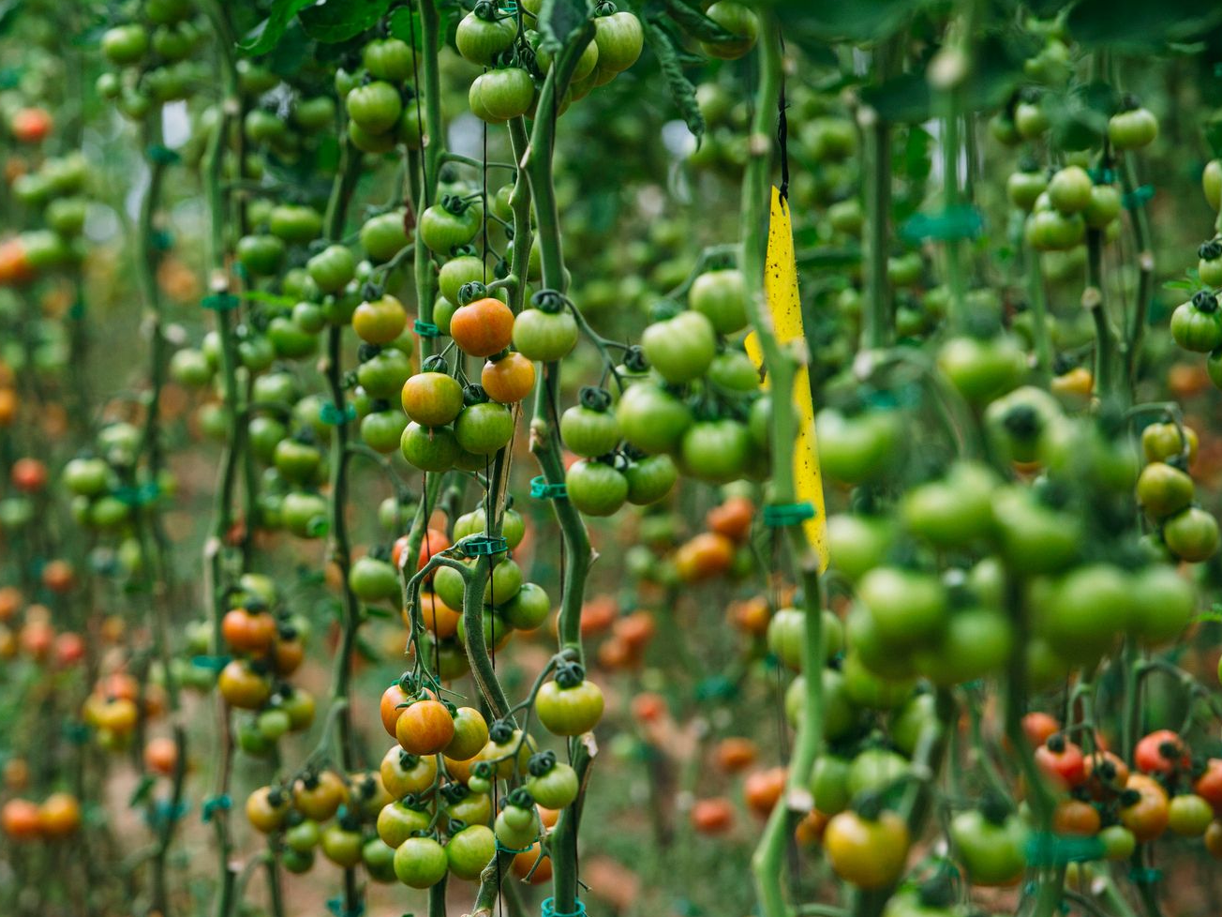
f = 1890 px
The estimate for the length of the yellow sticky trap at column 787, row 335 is 0.240m.
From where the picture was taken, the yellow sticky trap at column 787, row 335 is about 1.196m away.
